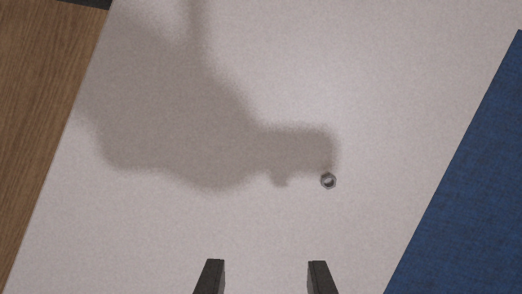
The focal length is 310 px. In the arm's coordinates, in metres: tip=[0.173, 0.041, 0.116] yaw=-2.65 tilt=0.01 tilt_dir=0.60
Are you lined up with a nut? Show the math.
Nut: pixel (331, 184)
Spot straight below the gripper: (268, 194)
Error right in the picture ~ 0.044 m
Error up in the picture ~ 0.010 m
Picture right, in the arm's axes = (cos(yaw), sin(yaw)) = (cos(-2.65), sin(-2.65)) = (-0.882, -0.472)
Picture up, in the arm's axes = (-sin(yaw), cos(yaw)) = (0.472, -0.882)
Move = error right * picture right + error up * picture up = 0.044 * (-0.882, -0.472) + 0.010 * (0.472, -0.882) = (-0.034, -0.030) m
Target = tip + move = (0.173, 0.041) + (-0.034, -0.030) = (0.139, 0.011) m
Length of the move = sqrt((-0.034)**2 + (-0.030)**2) = 0.045 m
Lined up (within 0.02 m)? 0.045 >= 0.02, so no
